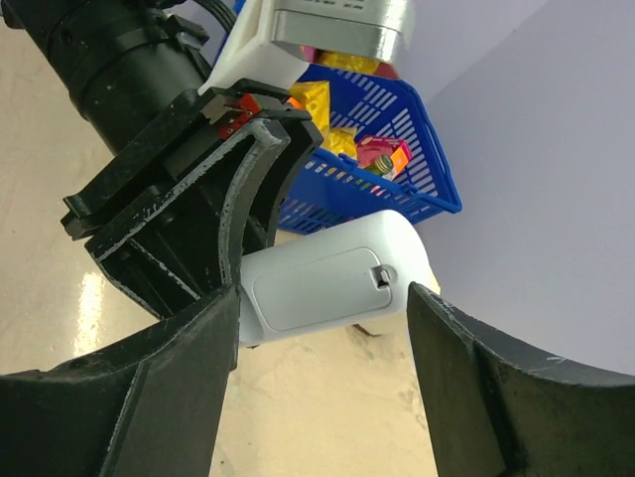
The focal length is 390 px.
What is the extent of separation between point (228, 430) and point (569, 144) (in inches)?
24.76

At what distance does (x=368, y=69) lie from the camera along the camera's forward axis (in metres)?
0.133

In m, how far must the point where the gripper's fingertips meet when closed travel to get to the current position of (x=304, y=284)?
0.021

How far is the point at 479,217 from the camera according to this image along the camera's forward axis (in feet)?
2.270

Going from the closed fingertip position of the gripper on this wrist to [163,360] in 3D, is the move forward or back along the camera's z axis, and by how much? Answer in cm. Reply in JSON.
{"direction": "back", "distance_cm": 6.9}

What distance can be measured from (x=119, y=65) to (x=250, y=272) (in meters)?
0.099

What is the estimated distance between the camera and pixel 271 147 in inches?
5.43

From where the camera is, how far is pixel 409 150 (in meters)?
0.700

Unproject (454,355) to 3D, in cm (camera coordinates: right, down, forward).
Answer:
(3.1, 2.6, 9.3)

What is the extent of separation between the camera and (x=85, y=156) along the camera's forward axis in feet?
1.590

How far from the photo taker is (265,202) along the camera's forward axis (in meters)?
0.190

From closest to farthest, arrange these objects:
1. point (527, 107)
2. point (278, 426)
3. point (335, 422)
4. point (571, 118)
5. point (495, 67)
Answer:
point (278, 426)
point (335, 422)
point (571, 118)
point (527, 107)
point (495, 67)

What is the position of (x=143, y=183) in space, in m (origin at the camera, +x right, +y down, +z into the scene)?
(-0.074, -0.025, 0.157)

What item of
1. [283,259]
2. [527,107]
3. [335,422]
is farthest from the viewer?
[527,107]

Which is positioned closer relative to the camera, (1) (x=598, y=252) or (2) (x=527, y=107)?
(1) (x=598, y=252)

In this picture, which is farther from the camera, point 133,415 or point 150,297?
point 150,297

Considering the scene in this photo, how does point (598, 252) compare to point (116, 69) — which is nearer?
point (116, 69)

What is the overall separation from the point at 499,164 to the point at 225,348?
670 mm

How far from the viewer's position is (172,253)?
17.0 centimetres

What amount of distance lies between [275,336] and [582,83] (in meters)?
0.661

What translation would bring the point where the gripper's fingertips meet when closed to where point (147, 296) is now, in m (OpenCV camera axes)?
(-0.079, 0.006, 0.026)

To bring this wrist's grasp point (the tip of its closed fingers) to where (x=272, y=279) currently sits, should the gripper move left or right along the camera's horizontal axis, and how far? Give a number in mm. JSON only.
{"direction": "left", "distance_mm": 22}

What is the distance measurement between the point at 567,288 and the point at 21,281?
68.0cm

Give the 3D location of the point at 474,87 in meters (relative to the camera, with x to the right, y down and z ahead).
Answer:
(0.287, -0.301, 0.745)

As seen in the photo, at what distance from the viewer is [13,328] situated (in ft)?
1.183

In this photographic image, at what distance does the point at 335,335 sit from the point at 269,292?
1.496ft

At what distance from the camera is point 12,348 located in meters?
0.354
